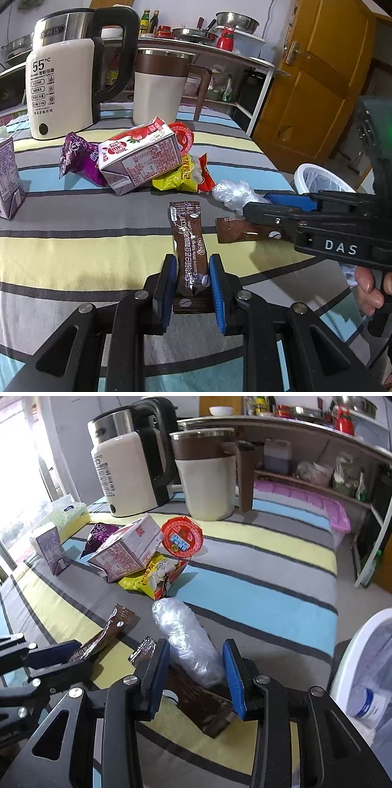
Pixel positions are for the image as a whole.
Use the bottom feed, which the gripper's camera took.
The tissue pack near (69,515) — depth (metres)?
0.293
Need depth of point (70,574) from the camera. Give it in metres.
0.224
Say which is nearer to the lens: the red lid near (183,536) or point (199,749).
point (199,749)
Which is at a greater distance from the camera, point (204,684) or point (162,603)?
point (162,603)
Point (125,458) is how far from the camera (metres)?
0.236
